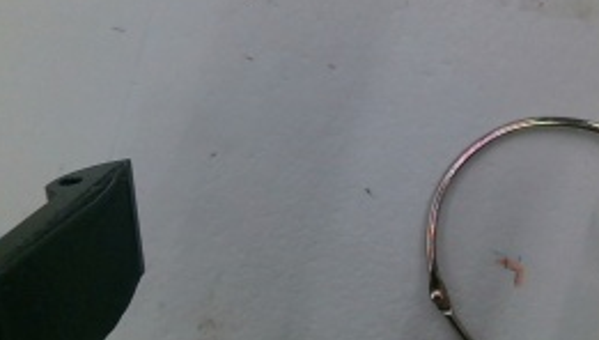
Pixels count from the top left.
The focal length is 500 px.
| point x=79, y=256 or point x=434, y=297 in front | point x=79, y=256 |
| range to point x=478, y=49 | 17 centimeters |
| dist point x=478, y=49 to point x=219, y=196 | 11 centimeters |
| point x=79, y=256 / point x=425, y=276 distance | 12 centimeters |
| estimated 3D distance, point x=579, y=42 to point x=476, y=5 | 4 centimeters |
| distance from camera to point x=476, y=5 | 18 centimeters |
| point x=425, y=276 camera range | 17 centimeters |
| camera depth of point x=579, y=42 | 17 centimeters |
